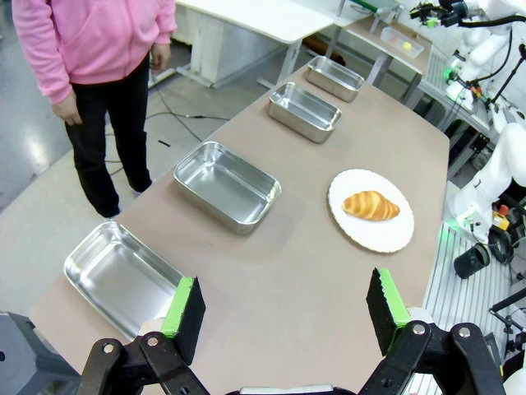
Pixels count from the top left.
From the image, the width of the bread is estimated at 6.6 cm.
